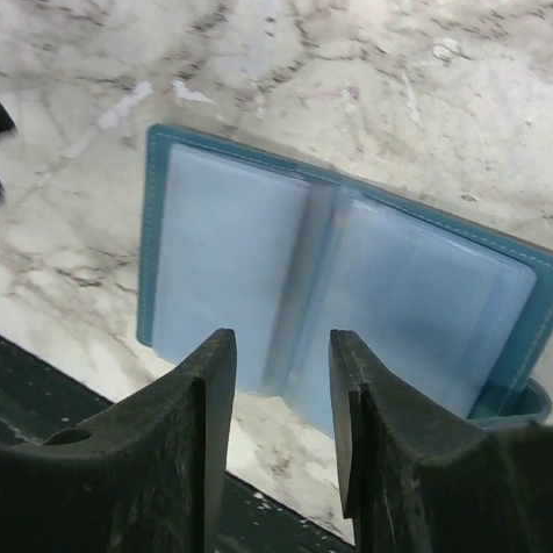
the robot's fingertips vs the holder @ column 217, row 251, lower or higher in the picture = lower
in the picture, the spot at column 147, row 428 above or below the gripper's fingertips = below
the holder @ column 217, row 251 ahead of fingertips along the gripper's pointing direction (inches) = 2.0
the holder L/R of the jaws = left
